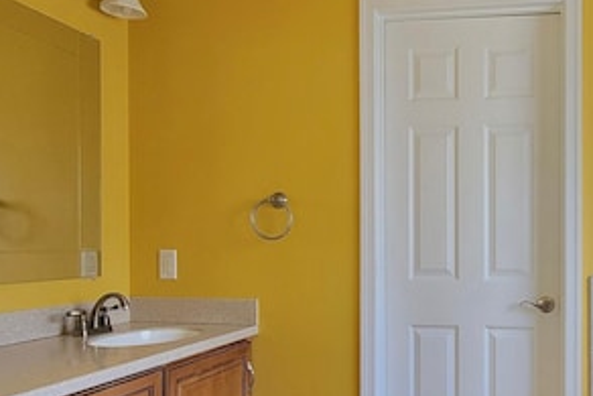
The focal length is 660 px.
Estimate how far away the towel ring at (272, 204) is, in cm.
260.9
